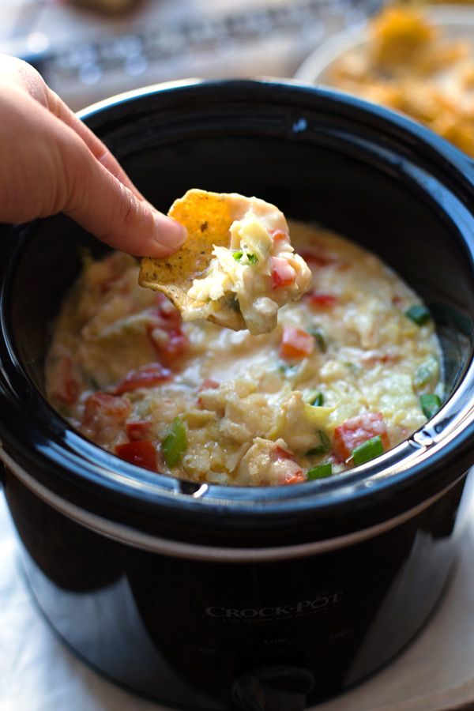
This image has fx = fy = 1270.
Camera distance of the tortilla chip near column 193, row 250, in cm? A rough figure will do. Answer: 44
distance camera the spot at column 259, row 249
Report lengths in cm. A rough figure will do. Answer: 42
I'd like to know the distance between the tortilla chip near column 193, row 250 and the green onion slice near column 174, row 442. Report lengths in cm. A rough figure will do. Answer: 7
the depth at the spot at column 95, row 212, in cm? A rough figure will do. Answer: 40
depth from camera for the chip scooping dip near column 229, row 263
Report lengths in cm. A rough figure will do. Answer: 42
